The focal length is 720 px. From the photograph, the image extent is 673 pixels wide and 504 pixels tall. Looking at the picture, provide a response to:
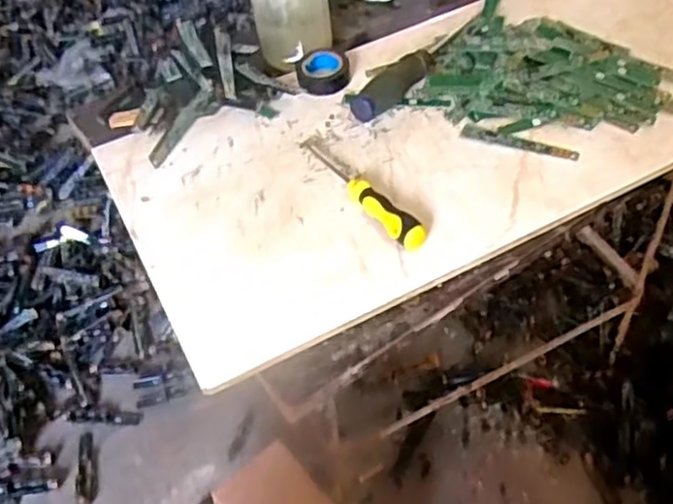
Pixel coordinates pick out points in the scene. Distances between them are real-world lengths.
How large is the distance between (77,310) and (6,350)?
107 millimetres

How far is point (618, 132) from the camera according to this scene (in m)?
0.59

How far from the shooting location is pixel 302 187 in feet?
1.92

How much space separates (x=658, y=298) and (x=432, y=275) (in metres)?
0.54

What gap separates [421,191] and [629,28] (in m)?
0.30

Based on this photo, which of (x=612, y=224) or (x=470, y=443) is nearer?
(x=470, y=443)

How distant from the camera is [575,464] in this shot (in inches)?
33.45

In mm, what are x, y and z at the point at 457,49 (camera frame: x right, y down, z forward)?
(114, -190, 674)

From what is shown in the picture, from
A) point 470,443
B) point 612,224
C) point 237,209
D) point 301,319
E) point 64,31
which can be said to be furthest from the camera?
point 64,31

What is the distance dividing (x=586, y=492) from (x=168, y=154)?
1.986ft

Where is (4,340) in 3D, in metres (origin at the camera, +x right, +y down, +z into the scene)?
(-0.460, 0.123, 0.992)

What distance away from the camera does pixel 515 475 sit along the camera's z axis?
85.7 centimetres

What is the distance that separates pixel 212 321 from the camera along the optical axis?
19.93 inches

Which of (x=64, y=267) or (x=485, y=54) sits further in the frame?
(x=64, y=267)

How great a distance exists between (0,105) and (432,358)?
947 mm

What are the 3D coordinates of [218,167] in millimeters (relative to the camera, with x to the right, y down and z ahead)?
(-100, -72, 608)

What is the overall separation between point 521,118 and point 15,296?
78.7 centimetres

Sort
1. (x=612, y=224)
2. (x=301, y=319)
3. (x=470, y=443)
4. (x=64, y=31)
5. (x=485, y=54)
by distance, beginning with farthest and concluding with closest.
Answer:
(x=64, y=31) → (x=612, y=224) → (x=470, y=443) → (x=485, y=54) → (x=301, y=319)

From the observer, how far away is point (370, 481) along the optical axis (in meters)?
0.86

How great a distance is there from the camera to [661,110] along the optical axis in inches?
23.74

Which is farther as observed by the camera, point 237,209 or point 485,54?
point 485,54

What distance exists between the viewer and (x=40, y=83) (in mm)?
1392

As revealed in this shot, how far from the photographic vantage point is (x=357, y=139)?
62.1 centimetres
